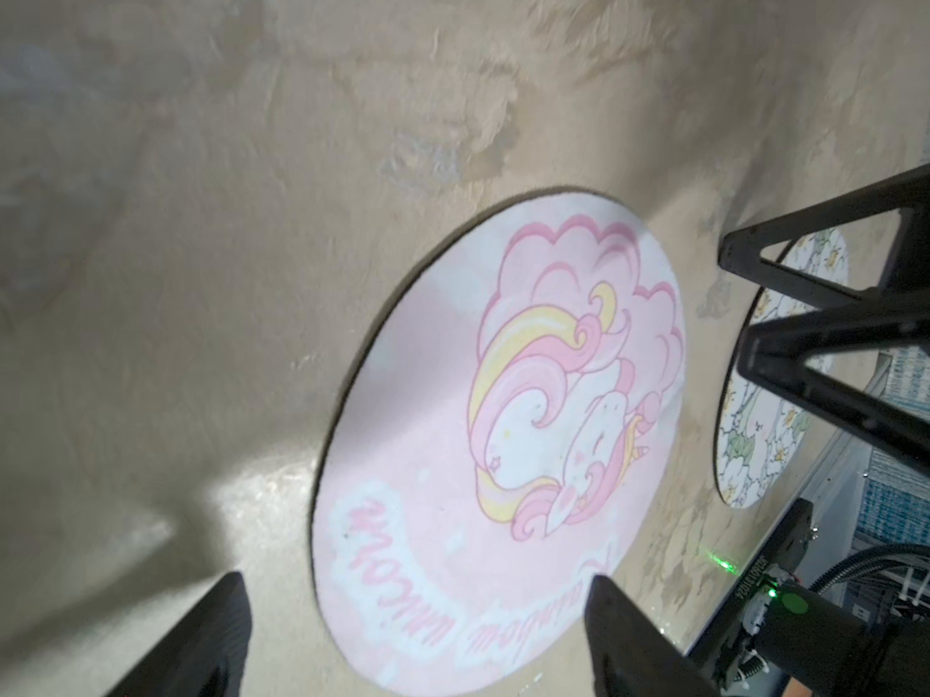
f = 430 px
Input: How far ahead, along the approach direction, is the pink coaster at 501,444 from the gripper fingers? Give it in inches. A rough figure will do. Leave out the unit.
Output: 2
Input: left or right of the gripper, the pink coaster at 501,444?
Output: right
